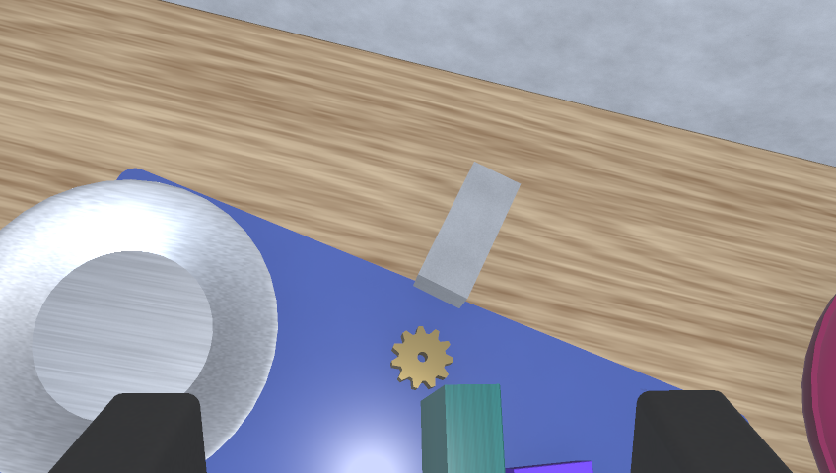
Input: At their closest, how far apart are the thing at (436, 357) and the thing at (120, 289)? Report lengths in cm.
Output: approx. 5.8 centimetres
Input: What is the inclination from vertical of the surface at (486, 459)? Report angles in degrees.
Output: approx. 90°
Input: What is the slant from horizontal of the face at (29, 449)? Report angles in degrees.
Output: approx. 24°
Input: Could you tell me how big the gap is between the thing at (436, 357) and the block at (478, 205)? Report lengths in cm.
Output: approx. 1.9 centimetres
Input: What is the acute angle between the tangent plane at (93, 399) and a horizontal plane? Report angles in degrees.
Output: approx. 0°
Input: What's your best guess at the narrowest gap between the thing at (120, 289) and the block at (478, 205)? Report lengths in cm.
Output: approx. 7.2 centimetres
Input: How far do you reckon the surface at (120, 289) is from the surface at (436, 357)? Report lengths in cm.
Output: approx. 16.5 centimetres
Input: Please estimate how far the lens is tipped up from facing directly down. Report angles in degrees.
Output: approx. 19°
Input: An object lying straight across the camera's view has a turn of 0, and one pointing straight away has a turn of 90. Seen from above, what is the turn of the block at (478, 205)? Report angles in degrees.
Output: approx. 64°
